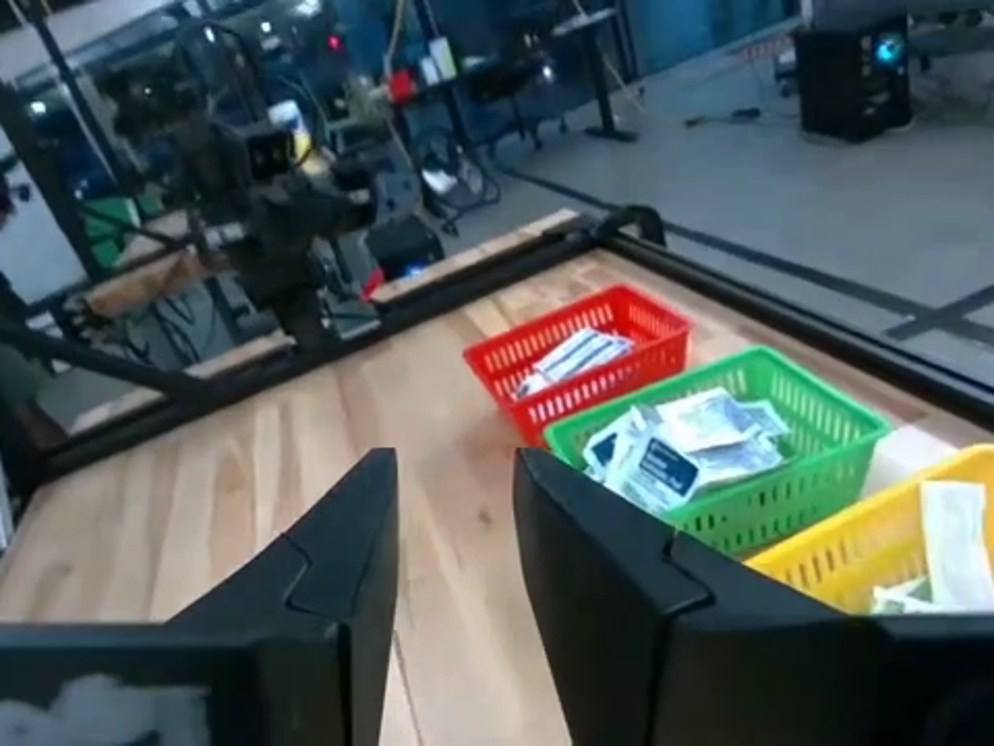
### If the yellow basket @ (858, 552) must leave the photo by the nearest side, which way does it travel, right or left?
right

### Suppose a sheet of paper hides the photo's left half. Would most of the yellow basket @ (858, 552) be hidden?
no

